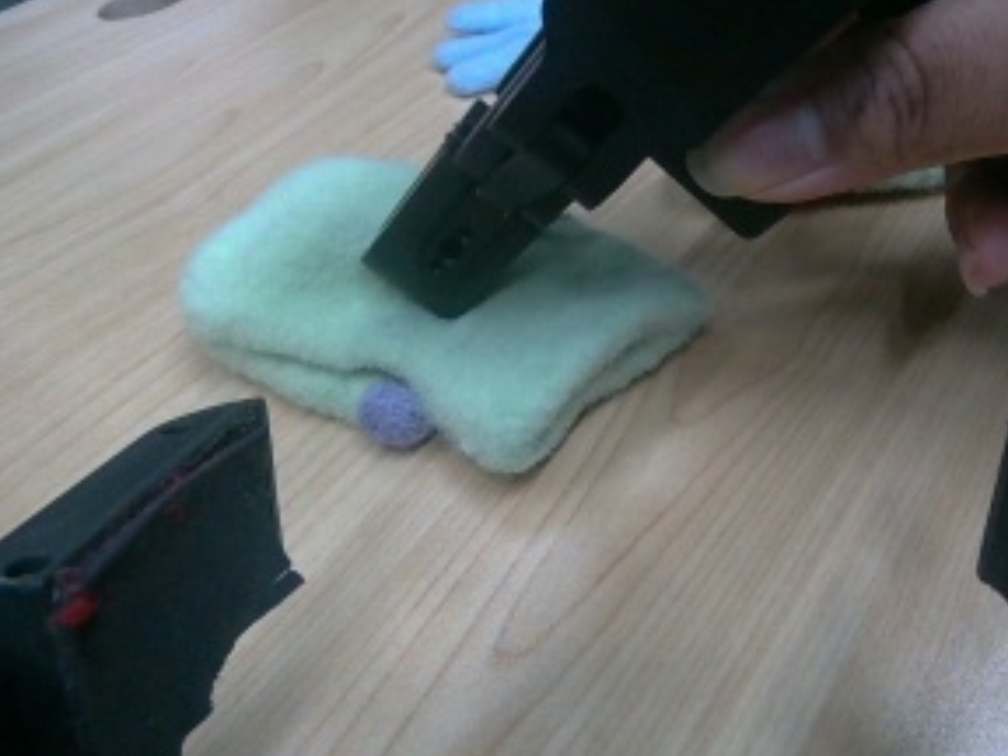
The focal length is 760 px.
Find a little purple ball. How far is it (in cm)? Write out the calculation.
Location: (397, 425)
Edge pixels: (369, 390), (421, 442)
Size in pixels = √((421 − 369)² + (442 − 390)²) = 74 px
Actual size ≈ 1.6 cm
Distance from the camera = focal length × actual size / size in pixels = 760 × 1.6 / 74 = 16.4 cm
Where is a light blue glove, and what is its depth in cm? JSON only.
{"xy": [481, 50], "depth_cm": 27.8}
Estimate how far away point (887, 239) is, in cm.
18.8
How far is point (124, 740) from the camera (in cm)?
6.5
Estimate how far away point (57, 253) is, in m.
0.235
